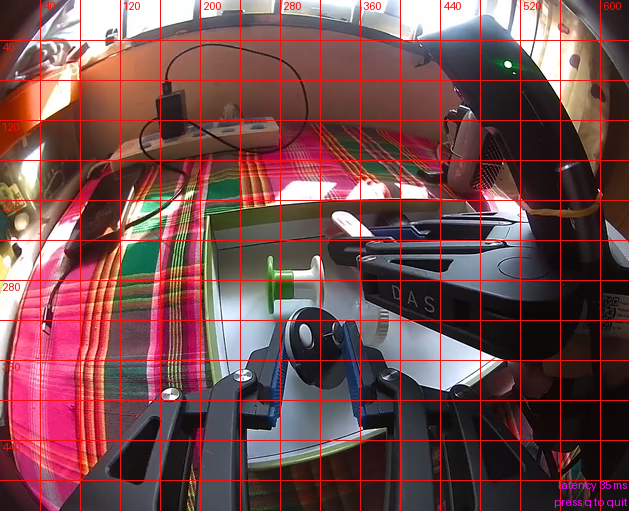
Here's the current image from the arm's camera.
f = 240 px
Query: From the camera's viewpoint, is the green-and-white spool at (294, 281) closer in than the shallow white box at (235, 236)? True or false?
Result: true
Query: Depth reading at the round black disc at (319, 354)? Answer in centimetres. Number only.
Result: 10.5
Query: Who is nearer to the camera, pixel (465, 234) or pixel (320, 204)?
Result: pixel (465, 234)
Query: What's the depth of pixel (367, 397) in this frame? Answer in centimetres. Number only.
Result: 6.9
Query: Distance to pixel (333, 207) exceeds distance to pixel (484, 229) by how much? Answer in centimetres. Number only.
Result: 7.0
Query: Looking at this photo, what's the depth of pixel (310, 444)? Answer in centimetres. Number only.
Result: 10.0
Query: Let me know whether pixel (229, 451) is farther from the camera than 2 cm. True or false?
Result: true
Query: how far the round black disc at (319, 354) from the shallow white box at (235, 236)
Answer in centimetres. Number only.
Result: 10.5
